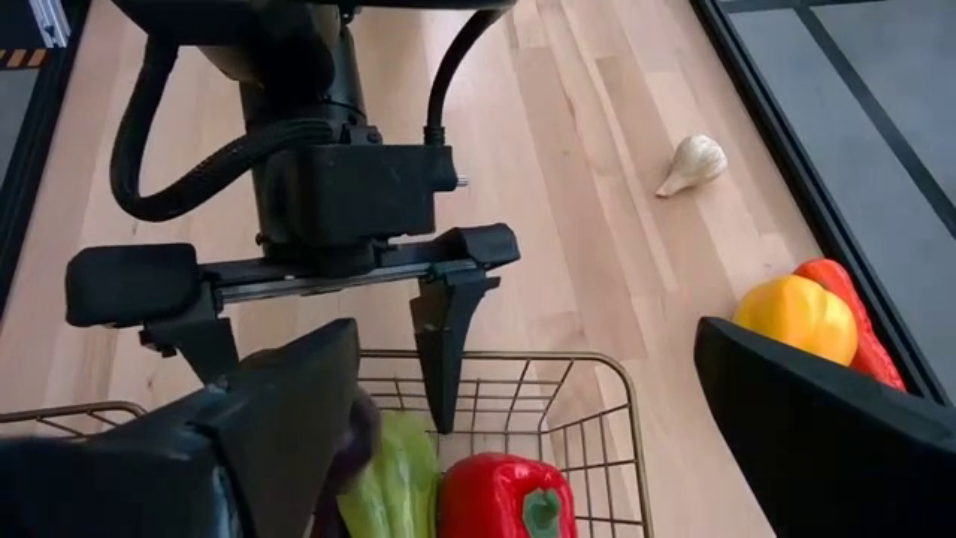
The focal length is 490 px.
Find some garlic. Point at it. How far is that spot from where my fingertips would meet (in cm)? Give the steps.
Where the fingertips would meet: at (523, 355), depth ≈ 10.9 cm
Garlic: at (698, 165), depth ≈ 44.2 cm
Forward = object depth − fingertip depth = 44.2 − 10.9 = 33.3 cm
Right of the fingertips ≈ 19.3 cm
Down from the fingertips ≈ -11.7 cm
Distance = √(forward² + right² + down²) = √(33.3² + 19.3² + (-11.7)²) = 40.2 cm
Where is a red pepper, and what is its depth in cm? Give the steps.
Location: (505, 499)
Edge pixels: (439, 495), (571, 495)
Apparent size = 571 − 439 = 132 px
Real size ≈ 7.9 cm
Distance = focal length × real size ÷ apparent size = 490 × 7.9 ÷ 132 = 29.3 cm
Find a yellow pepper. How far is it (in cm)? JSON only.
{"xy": [787, 308], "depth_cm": 34.7}
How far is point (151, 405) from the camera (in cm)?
36.6
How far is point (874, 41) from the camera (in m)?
2.076
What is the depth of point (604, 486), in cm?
35.0
